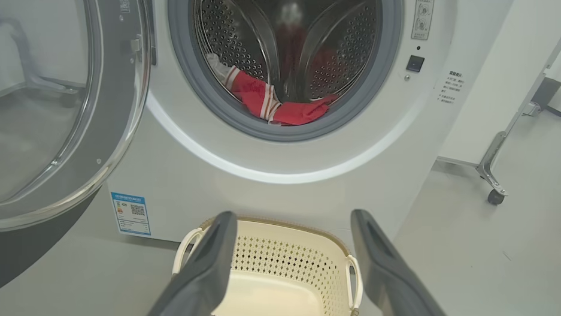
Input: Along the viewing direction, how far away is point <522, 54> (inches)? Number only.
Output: 39.4
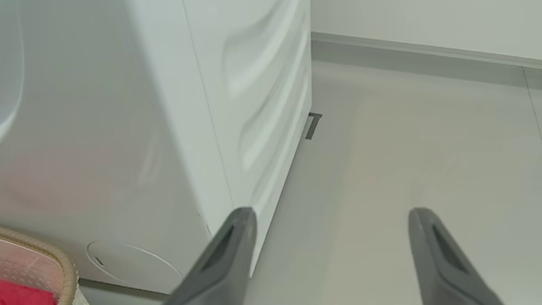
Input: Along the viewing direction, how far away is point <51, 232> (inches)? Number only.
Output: 17.5
